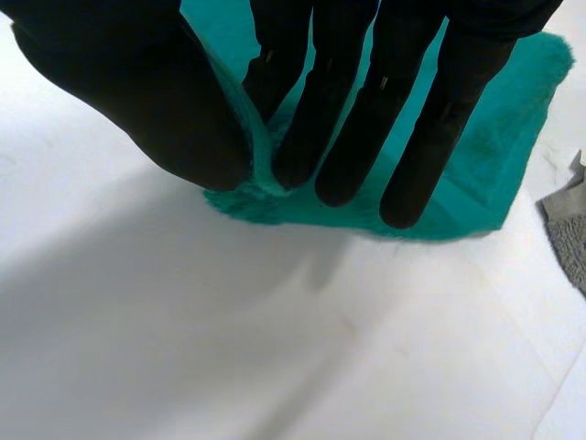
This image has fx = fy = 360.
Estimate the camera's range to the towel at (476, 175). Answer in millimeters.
Close to 264 mm.
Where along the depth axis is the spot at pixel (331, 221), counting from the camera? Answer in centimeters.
The depth is 20.1 cm.
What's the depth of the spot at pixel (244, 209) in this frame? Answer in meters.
I'd estimate 0.182 m.
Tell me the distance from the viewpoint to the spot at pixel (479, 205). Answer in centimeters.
It's 25.7 cm away.
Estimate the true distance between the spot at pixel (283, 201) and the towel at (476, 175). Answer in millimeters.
About 159 mm, straight-line.
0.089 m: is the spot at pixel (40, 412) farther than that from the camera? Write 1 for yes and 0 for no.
1
